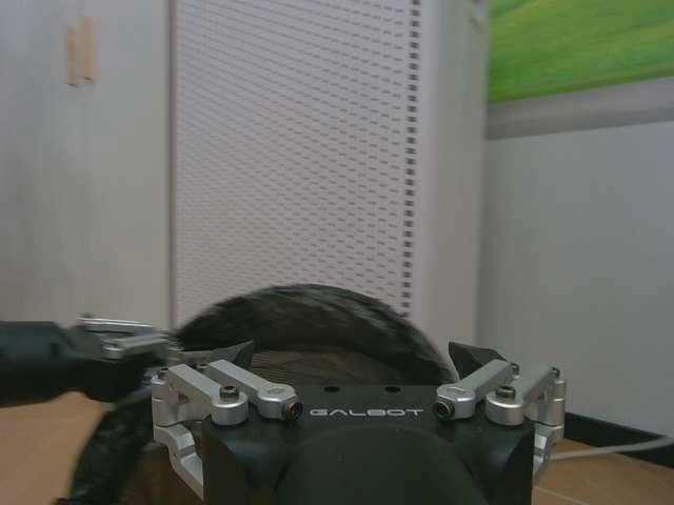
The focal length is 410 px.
Q1. Of the two, pixel <329, 345> and pixel <246, 156>, which one is farther back?
A1. pixel <246, 156>

Q2. Which one's further back, pixel <387, 331> or pixel <554, 160>?
A2. pixel <554, 160>

Q3. Please report the distance between the lens and pixel <596, 330>. Report lengths in millimeters. Digits only.
A3. 874

